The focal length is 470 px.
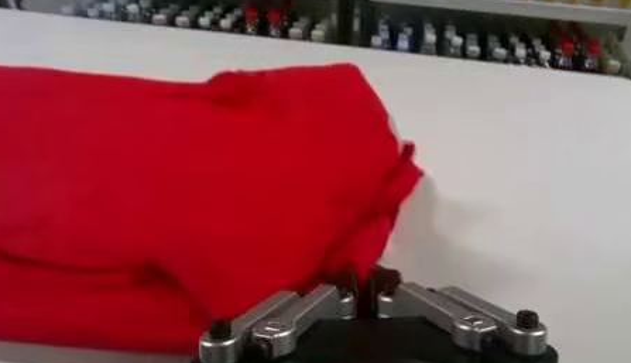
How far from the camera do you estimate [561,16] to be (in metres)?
1.272

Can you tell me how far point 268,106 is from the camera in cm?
48.1

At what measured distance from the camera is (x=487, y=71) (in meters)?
0.623

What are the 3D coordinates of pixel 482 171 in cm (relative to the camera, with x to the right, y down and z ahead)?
(15.2, -0.9, 41.3)

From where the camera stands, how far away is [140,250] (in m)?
0.309

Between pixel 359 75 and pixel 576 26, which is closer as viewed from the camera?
pixel 359 75

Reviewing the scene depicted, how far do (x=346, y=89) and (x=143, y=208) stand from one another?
0.788ft

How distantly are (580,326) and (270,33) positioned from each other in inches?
54.17

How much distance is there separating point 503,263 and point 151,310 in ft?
0.747

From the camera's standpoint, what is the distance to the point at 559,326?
0.875 feet

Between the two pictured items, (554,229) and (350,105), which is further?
(350,105)

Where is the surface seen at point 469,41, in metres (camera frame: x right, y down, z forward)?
(0.486, -0.440, 1.445)

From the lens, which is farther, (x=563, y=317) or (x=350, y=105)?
(x=350, y=105)

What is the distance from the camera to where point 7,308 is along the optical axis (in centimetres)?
27.9

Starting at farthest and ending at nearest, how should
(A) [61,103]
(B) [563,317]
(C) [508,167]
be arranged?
(A) [61,103]
(C) [508,167]
(B) [563,317]

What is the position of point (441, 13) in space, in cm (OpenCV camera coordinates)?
(42.7, -56.7, 156.7)

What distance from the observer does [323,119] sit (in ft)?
1.489

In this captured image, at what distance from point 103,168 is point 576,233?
1.236 ft

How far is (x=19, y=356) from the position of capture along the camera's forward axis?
0.261 meters

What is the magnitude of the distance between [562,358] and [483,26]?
1505 mm

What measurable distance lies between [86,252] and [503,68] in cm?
55.2

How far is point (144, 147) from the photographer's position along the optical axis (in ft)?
1.385

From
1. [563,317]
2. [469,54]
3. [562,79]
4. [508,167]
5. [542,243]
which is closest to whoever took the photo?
[563,317]
